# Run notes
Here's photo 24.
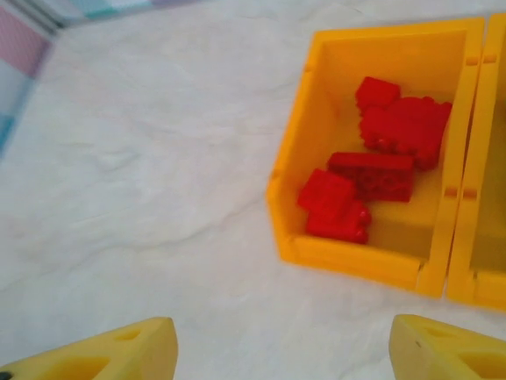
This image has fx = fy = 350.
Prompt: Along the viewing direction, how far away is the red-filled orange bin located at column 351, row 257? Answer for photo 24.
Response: Around 24.2 cm.

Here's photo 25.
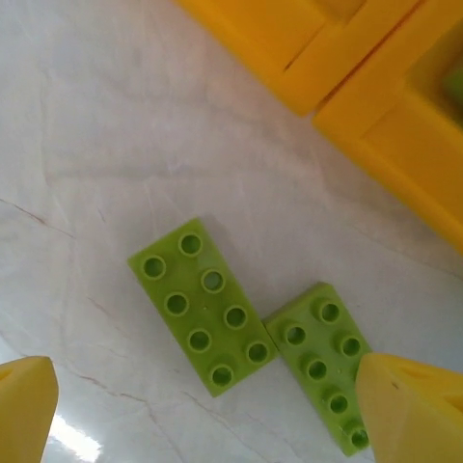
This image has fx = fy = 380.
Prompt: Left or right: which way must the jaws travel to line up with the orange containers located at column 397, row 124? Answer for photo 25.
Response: Right.

